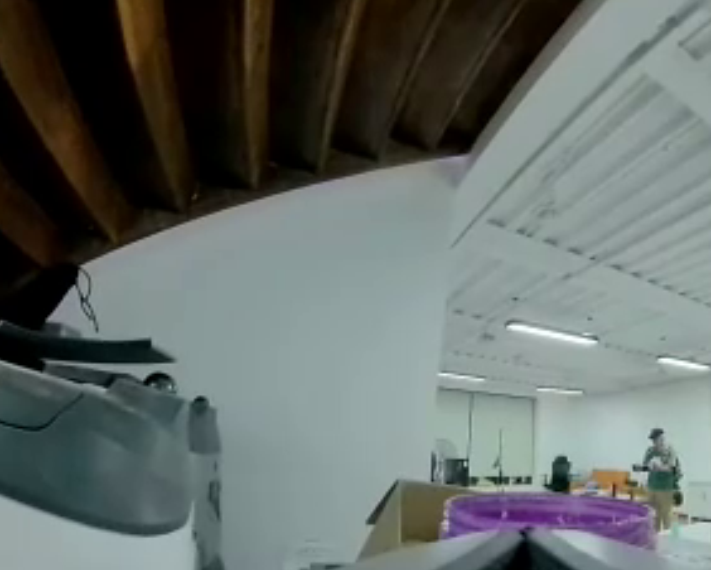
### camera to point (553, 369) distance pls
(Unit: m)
4.10 m.

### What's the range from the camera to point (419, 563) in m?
0.08 m.

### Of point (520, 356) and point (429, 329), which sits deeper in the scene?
Point (520, 356).

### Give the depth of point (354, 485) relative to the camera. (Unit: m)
1.42 m.

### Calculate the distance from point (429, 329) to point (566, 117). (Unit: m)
1.09 m.

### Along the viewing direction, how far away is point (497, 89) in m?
1.57 m.

